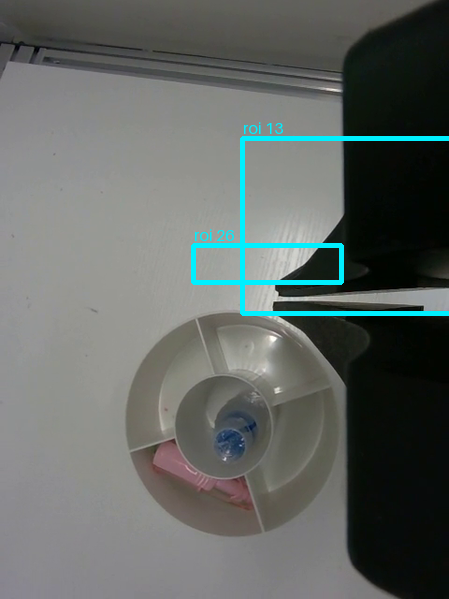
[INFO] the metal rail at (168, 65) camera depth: 43 cm
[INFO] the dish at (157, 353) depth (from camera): 27 cm
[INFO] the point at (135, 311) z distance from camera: 37 cm
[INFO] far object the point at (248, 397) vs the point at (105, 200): the point at (105, 200)
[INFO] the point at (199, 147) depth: 39 cm
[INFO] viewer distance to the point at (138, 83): 42 cm
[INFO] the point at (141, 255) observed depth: 38 cm
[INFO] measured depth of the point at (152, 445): 27 cm
